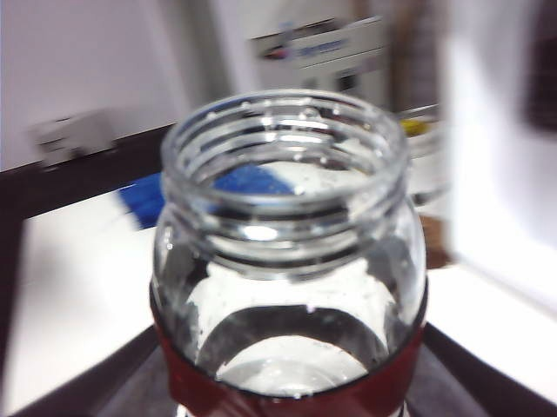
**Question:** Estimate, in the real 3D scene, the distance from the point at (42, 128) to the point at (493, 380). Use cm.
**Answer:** About 376.3 centimeters.

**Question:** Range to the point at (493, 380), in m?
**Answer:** About 0.072 meters.

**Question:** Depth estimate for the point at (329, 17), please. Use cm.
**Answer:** About 223.7 centimeters.

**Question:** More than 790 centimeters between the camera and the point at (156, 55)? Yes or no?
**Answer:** No.

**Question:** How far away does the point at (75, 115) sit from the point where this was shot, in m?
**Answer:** About 3.375 meters.

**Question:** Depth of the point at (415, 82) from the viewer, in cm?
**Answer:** About 217.2 centimeters.

